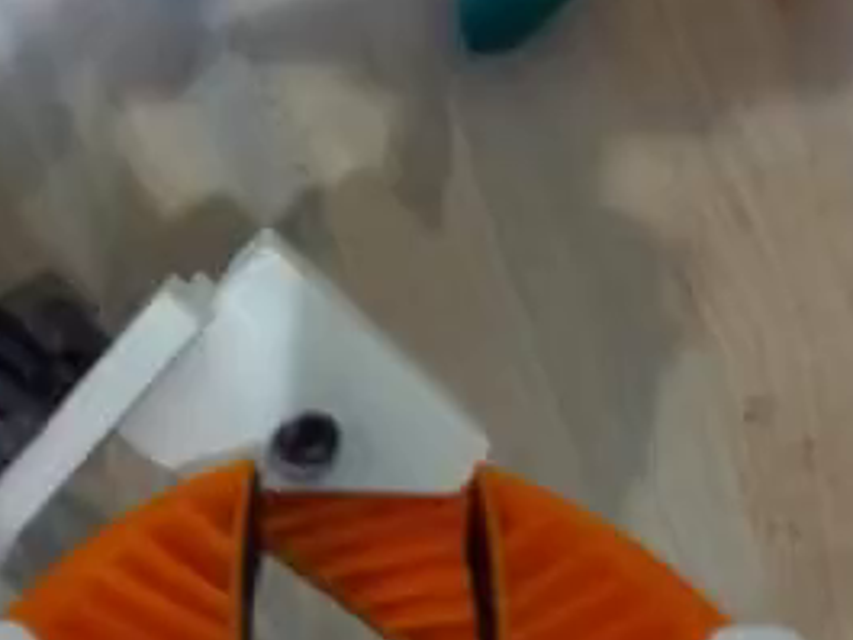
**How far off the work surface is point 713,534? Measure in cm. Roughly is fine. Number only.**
0

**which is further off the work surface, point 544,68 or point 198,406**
point 198,406

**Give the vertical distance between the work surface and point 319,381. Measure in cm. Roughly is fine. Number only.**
17

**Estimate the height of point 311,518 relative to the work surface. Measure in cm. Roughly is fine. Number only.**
18

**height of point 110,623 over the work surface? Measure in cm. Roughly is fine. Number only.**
25

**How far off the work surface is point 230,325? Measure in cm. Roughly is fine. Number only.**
18

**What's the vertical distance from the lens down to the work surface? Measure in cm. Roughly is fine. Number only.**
36

